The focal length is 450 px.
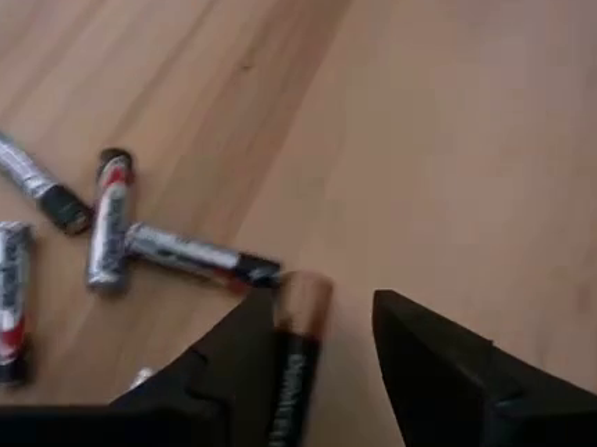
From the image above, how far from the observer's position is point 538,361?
12.3cm

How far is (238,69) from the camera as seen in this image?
0.532 feet

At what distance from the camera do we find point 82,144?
143 millimetres

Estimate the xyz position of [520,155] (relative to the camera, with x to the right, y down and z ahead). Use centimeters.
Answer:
(7.5, -2.3, 15.4)

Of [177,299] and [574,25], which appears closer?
[177,299]

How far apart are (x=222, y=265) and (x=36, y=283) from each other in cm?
5.3

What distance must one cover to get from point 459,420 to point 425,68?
136 millimetres

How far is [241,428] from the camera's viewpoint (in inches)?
2.57

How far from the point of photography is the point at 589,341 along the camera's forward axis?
0.416 ft

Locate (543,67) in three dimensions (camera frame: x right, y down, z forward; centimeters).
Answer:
(9.3, -5.9, 17.3)

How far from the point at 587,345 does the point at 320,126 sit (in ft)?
0.337

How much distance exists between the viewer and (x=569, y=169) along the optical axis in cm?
15.3

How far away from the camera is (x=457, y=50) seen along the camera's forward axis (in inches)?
6.85

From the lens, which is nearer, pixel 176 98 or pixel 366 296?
pixel 366 296

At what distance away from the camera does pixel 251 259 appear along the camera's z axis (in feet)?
0.405

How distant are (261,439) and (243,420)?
0.068 ft

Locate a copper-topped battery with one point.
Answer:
[294, 352]

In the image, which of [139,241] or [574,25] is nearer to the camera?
[139,241]
